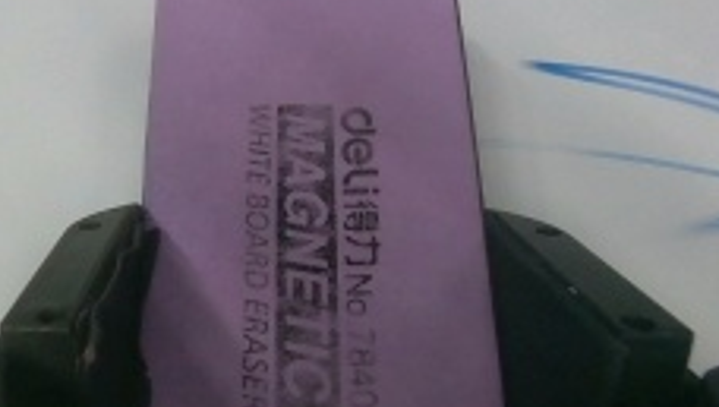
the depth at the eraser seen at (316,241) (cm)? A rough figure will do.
9
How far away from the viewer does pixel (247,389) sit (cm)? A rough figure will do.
8
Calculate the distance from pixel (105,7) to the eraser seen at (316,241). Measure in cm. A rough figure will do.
9
